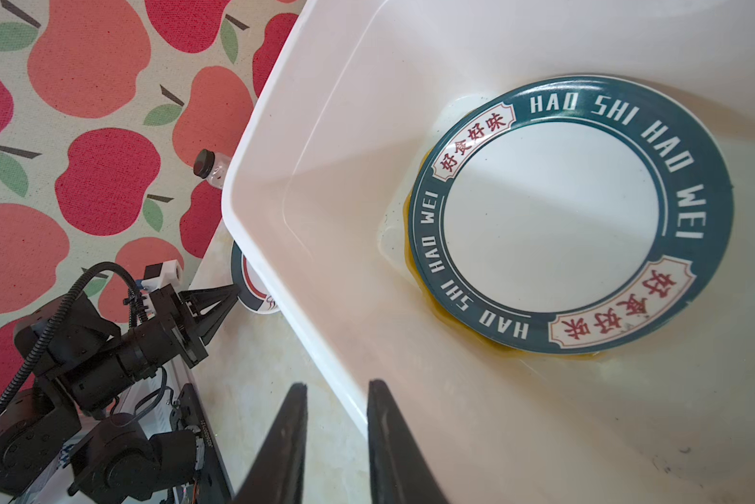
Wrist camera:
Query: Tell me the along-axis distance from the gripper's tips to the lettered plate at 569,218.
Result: roughly 13.2 cm
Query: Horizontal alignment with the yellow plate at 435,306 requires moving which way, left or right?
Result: right
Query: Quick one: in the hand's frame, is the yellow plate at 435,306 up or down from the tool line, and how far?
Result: down by 8.6 cm
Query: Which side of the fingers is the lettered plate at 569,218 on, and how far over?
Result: right by 15.6 cm
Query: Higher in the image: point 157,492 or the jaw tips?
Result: the jaw tips
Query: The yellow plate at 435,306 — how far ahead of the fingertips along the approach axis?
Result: roughly 14.2 cm
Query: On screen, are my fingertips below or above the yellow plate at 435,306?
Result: below
